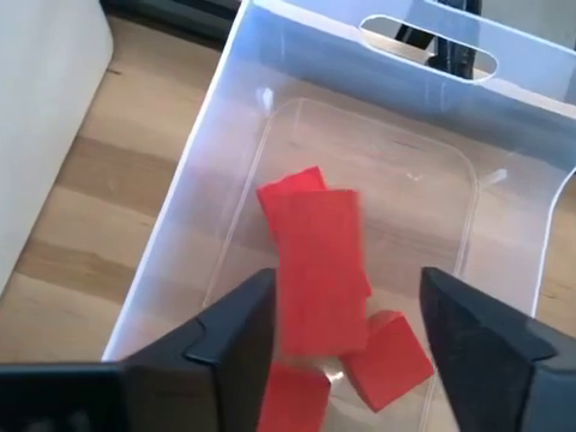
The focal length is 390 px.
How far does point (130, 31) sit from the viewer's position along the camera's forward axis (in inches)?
8.54

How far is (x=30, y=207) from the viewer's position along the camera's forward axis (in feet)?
0.615

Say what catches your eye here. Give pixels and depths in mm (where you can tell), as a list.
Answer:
- red block (321, 270): 133 mm
- clear bin (525, 108)

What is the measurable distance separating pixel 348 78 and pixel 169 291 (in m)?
0.140

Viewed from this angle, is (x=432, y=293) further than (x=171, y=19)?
No

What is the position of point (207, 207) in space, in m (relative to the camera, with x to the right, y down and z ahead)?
(-0.041, -0.005, 0.202)

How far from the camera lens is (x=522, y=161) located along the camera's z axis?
213 mm

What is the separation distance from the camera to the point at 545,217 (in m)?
0.210

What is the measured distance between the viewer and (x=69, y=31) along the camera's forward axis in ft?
0.562

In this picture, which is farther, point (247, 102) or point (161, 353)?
point (247, 102)

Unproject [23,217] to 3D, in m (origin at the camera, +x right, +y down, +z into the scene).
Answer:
(-0.120, 0.001, 0.185)

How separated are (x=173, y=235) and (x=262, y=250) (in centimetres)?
4.5

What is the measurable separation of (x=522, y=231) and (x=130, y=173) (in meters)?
0.214

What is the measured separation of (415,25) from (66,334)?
20.4cm

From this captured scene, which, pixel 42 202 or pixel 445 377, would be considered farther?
pixel 42 202

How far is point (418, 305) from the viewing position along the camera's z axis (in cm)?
19.8

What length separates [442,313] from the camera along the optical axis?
0.086 meters

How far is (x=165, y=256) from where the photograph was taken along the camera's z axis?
19.8 cm
